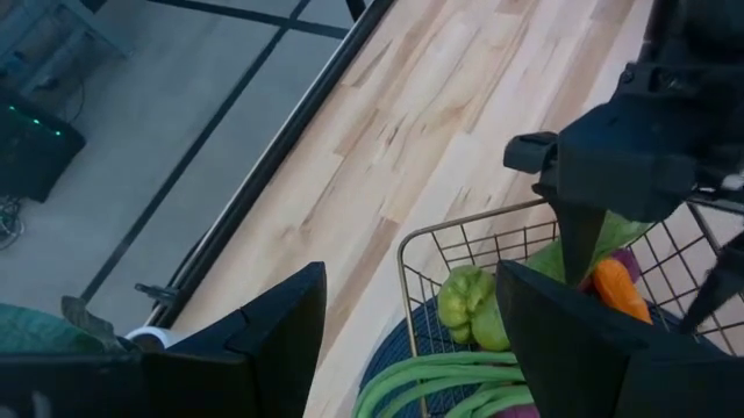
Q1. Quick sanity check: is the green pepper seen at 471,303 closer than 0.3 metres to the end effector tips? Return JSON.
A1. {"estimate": true}

